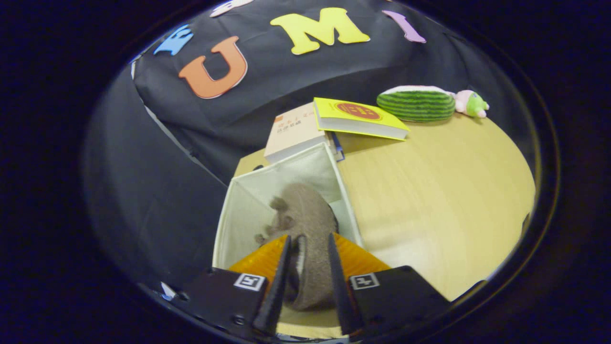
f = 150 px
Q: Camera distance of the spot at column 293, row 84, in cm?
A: About 51.1 cm from the camera.
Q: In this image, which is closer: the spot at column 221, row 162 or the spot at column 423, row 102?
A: the spot at column 423, row 102
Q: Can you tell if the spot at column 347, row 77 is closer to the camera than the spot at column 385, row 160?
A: no
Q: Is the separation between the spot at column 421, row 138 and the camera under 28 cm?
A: no
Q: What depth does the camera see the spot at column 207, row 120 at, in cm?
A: 58.1 cm or so.
